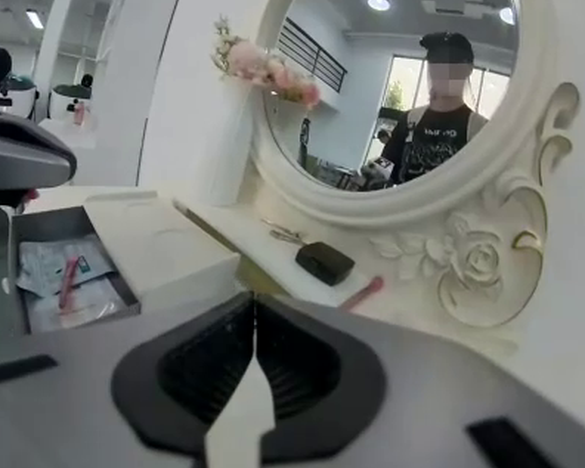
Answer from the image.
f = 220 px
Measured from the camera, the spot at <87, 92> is one thousand three hundred fifty millimetres away.
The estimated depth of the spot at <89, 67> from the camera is one thousand eight hundred thirty-nine millimetres.
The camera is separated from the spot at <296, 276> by two hundred eighty-seven millimetres.
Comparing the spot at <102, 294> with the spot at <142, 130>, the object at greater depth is the spot at <142, 130>.
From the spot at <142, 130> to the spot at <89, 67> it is two thousand nine hundred fifty-two millimetres.
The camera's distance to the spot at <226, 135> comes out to three hundred forty-five millimetres.
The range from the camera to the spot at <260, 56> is two hundred ninety-six millimetres.
